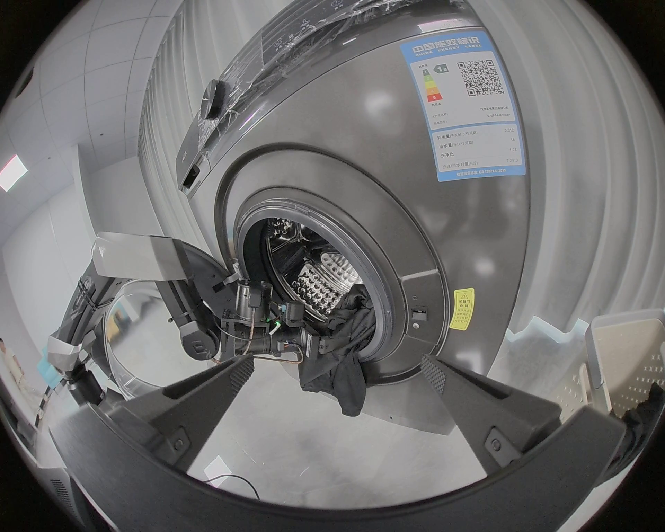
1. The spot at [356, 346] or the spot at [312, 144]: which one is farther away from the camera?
It would be the spot at [356, 346].
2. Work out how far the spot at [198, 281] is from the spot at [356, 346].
I get 36.1 cm.
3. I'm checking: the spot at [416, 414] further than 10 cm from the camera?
yes
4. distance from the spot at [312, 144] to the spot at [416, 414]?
About 52.6 cm.
